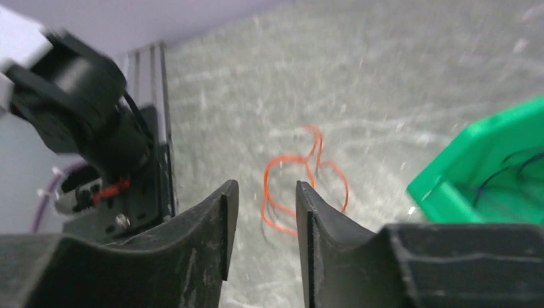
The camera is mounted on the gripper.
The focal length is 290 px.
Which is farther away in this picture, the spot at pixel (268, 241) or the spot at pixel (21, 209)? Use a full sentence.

Between the spot at pixel (268, 241) and the spot at pixel (21, 209), the greater distance from the camera belongs to the spot at pixel (21, 209).

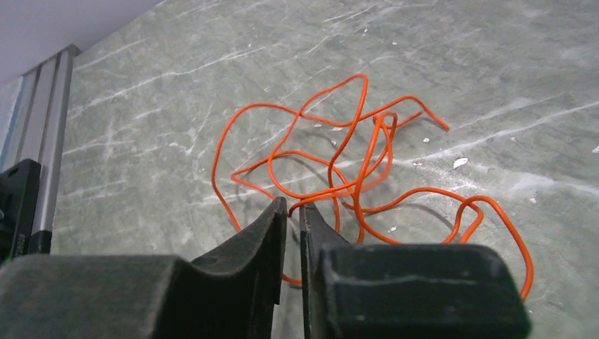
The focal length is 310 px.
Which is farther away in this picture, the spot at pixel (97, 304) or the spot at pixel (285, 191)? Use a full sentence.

Between the spot at pixel (97, 304) and the spot at pixel (285, 191), the greater distance from the camera belongs to the spot at pixel (285, 191).

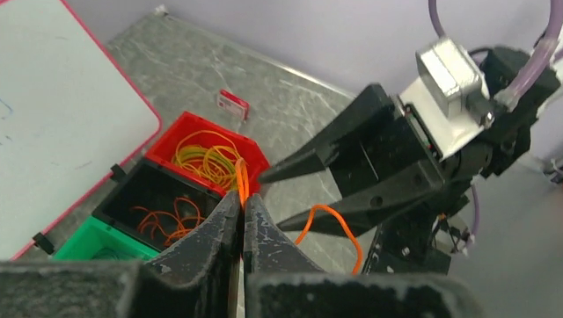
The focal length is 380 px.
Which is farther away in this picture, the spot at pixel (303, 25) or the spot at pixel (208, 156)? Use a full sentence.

Between the spot at pixel (303, 25) and the spot at pixel (208, 156), the greater distance from the camera belongs to the spot at pixel (303, 25).

